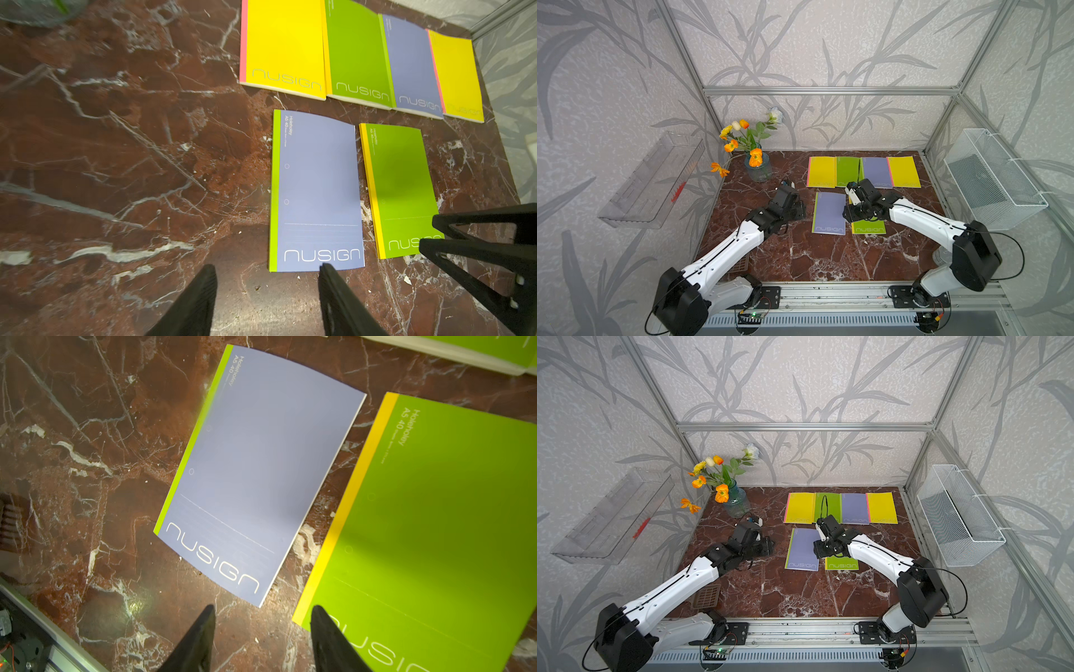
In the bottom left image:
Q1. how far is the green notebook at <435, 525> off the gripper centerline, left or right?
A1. 14.0 cm right or so.

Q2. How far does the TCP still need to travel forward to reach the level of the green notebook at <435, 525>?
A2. 6.9 cm in the pointing direction.

